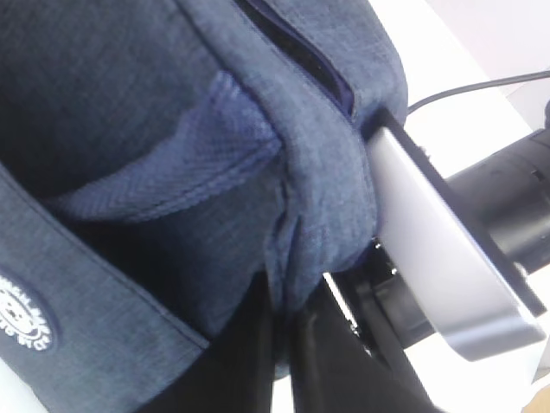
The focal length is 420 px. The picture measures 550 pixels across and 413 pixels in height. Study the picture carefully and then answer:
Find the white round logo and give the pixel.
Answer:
(21, 311)

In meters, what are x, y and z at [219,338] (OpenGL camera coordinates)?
(-0.011, -0.026, -0.085)

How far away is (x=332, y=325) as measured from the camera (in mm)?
89

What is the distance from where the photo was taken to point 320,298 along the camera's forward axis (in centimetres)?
10.2

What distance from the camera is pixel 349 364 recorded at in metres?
0.075

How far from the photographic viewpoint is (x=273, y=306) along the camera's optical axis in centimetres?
9.8

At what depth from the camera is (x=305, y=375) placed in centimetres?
7.6

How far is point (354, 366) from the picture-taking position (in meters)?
0.075

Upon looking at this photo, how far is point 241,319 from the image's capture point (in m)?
0.091

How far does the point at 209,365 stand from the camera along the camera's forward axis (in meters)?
0.076
